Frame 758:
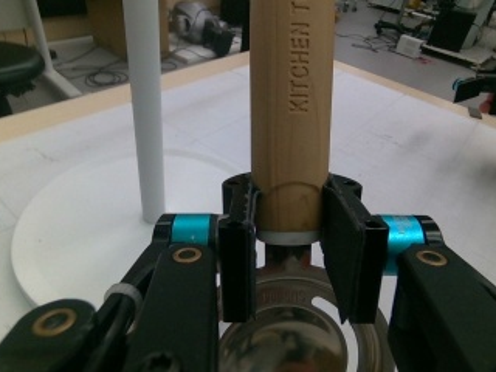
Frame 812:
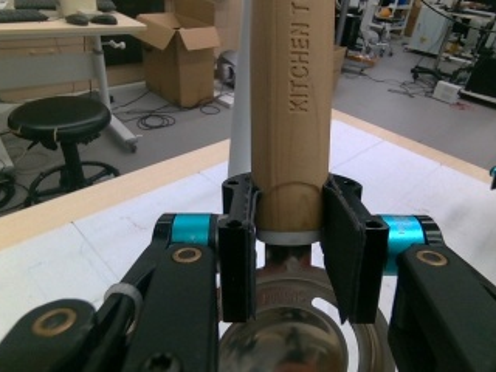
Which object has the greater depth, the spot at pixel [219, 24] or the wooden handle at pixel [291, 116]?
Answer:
The spot at pixel [219, 24].
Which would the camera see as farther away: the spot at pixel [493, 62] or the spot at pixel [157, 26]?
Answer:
The spot at pixel [493, 62].
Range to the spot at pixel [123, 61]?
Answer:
102.2 in.
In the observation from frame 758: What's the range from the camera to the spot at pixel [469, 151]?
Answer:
18.5 in.
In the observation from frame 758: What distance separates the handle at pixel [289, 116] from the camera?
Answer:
3.6 in.
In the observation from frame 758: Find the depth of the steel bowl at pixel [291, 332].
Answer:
3.5 in.
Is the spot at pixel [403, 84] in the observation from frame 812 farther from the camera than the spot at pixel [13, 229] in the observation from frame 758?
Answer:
Yep.
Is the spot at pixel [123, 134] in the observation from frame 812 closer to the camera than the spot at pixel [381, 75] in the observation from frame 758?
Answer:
Yep.
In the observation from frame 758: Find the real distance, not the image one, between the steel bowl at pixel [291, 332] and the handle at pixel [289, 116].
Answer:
2.3 in.
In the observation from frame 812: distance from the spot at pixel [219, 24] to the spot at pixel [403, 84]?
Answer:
78.2 in.
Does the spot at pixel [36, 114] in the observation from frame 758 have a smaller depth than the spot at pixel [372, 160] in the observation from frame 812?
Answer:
Yep.
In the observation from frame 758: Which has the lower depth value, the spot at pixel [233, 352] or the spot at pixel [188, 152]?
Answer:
The spot at pixel [233, 352].
